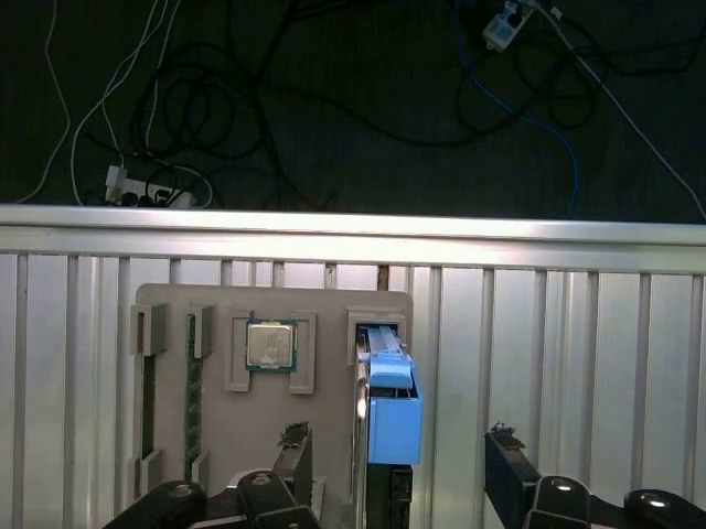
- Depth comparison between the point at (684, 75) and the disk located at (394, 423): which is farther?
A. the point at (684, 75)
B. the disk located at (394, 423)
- A.
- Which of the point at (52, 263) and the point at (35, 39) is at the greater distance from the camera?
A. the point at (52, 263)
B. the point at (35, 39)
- B.
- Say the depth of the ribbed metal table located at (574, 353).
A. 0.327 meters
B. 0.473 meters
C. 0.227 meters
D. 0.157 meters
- A.
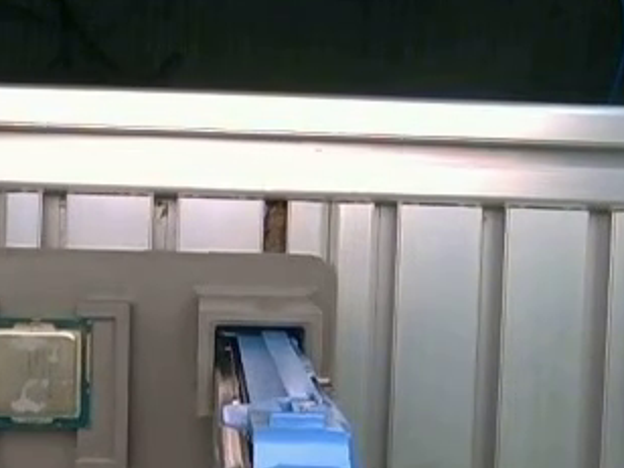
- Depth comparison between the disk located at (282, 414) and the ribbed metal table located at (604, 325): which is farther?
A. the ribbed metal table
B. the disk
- A.
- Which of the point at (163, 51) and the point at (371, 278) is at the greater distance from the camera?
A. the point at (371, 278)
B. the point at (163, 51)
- B.
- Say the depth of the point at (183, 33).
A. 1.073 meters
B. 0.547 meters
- A.
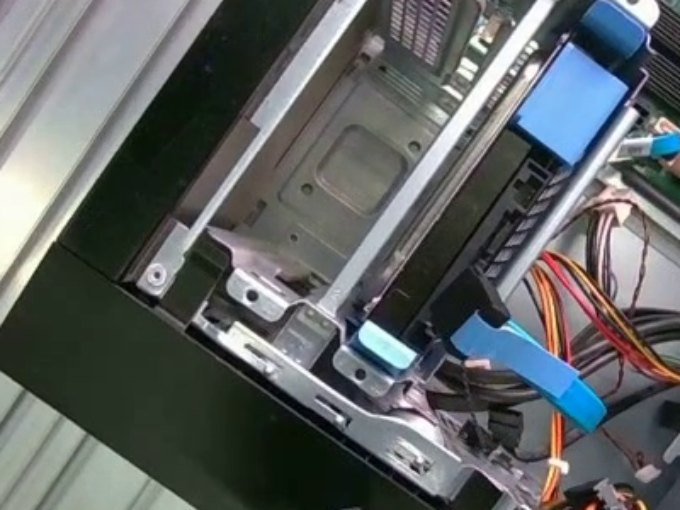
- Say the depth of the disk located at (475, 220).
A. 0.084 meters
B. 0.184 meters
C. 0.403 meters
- B.
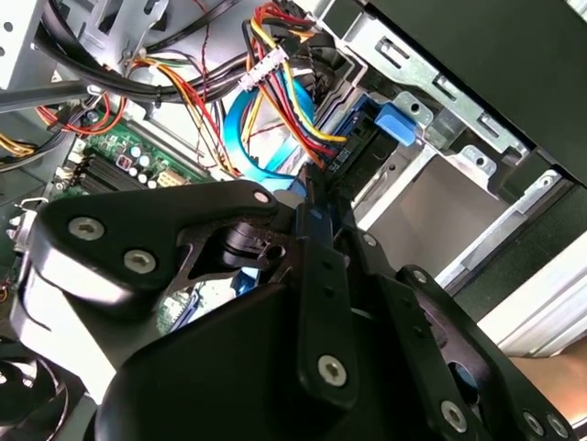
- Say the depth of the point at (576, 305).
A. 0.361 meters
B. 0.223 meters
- A.
